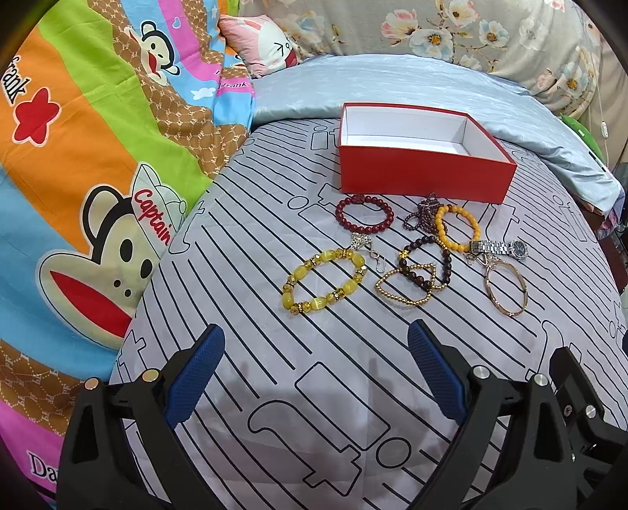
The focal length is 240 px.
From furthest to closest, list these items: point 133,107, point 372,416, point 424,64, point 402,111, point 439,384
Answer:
1. point 424,64
2. point 402,111
3. point 133,107
4. point 372,416
5. point 439,384

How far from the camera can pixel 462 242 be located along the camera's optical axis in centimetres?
22.9

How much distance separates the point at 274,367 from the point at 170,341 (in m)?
0.109

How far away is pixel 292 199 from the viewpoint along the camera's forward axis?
0.297m

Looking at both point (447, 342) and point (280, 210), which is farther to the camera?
point (280, 210)

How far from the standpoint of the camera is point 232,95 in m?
0.480

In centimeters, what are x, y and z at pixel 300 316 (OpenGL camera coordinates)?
(-1.2, -5.3, -20.3)

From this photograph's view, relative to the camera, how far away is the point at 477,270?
0.205 metres

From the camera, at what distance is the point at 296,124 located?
452 mm

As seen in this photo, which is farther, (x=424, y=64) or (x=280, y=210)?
(x=424, y=64)

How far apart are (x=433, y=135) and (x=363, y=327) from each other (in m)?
0.371

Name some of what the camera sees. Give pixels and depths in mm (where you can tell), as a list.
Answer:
- light blue cover [392,86]: 513 mm
- empty red box [424,172]: 246 mm
- cartoon-print quilt [79,188]
- dark red bead bracelet [363,214]
- orange bead bracelet [458,228]
- silver watch [499,247]: 215 mm

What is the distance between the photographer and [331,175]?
32.1 centimetres

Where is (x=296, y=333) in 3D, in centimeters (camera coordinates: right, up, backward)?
(-1.5, -6.5, -19.4)

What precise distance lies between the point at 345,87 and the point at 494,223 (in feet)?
1.650

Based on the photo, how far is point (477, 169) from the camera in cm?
22.3

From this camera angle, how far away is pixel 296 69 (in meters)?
0.764

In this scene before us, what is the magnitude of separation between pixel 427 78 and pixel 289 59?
602 millimetres
